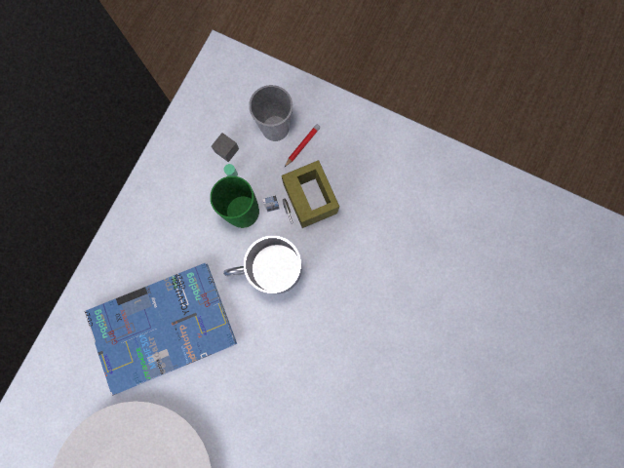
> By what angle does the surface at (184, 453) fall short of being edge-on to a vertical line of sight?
Approx. 72 deg.
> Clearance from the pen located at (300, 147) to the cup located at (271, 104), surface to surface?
Approx. 3 cm.
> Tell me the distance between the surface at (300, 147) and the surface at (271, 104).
Approx. 9 cm.
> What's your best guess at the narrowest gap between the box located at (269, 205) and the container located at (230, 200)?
Approx. 1 cm.
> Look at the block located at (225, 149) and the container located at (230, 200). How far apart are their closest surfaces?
Approx. 6 cm.
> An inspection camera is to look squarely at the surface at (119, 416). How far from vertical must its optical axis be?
Approx. 19 deg.
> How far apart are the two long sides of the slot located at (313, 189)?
Approx. 3 cm.
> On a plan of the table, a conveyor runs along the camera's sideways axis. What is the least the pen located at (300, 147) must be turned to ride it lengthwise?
Approx. 52 deg.
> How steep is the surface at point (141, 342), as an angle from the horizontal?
Approx. 0 deg.
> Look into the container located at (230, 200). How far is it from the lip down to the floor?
Approx. 10 cm.
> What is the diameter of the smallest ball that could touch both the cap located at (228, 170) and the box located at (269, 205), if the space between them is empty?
Approx. 7 cm.
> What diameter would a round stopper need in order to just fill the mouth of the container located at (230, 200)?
Approx. 6 cm.
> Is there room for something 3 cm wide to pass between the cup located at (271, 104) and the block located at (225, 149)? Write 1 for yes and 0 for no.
1
